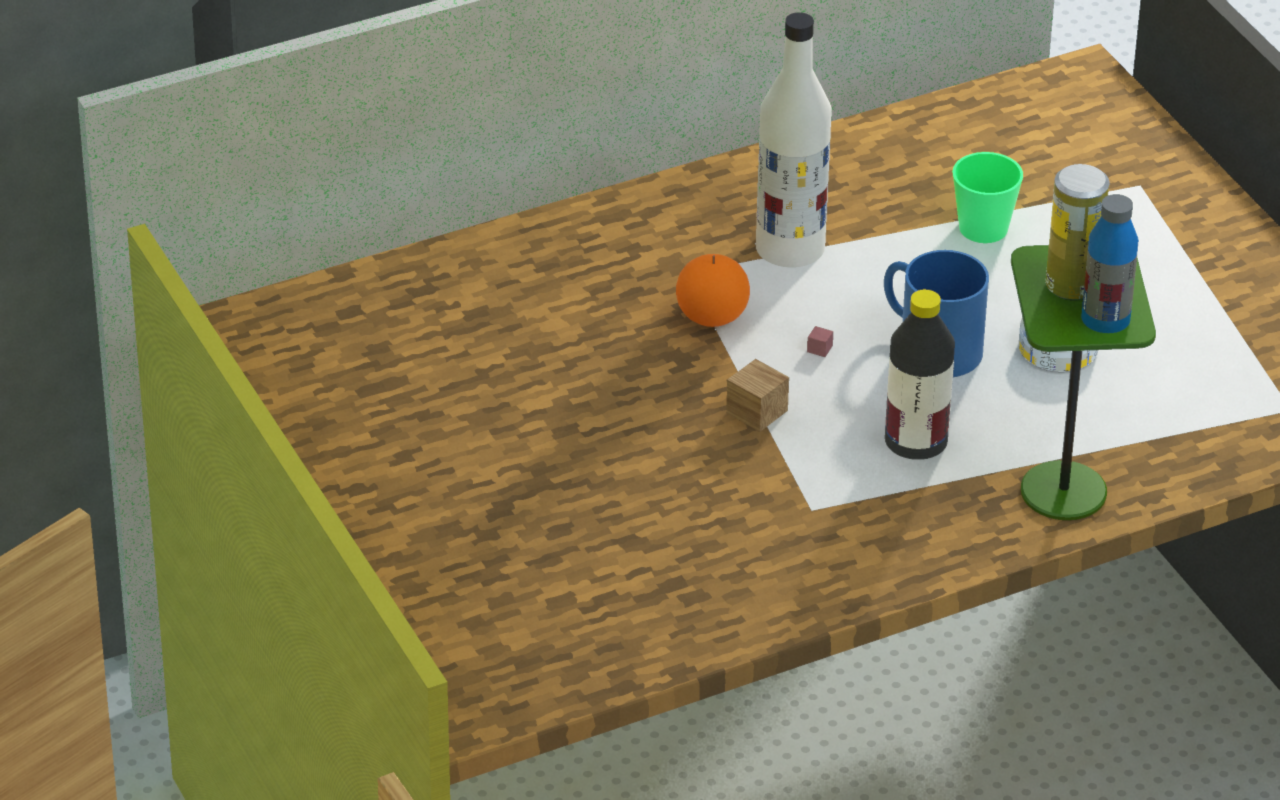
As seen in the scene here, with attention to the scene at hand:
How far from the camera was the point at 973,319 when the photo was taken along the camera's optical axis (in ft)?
15.034

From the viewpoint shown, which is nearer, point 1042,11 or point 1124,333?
point 1124,333

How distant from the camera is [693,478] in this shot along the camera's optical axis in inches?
176.95

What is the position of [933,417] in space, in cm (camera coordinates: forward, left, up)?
(448.7, -30.1, -1.8)

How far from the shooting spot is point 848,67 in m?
5.103

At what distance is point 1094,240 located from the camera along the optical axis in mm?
4211

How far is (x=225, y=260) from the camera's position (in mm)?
4846

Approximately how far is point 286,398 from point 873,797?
960 millimetres

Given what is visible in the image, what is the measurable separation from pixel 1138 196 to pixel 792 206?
0.422 meters

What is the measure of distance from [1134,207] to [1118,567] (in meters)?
0.720

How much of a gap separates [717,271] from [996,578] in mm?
492

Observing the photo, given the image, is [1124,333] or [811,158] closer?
[1124,333]

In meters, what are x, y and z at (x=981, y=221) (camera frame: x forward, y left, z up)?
(4.774, -0.373, 0.195)

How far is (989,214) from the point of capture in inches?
187.58

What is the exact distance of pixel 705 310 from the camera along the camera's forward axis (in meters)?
4.641

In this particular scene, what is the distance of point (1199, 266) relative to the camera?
4772 mm

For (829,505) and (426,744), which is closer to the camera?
(426,744)
